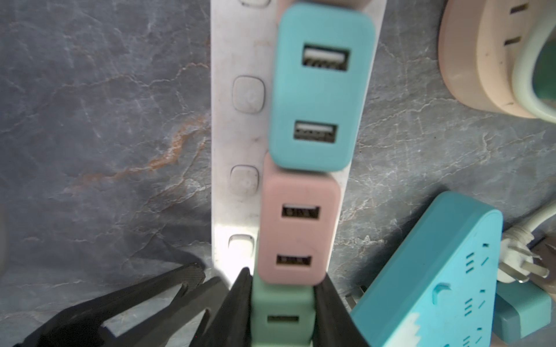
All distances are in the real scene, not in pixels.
The spot at pixel (497, 245) and the spot at pixel (124, 182) are 26 cm apart.
The z-distance from the camera to the spot at pixel (297, 51) is 5 cm.
Relative to the camera, the spot at pixel (159, 34) sits at a depth of 11 cm.
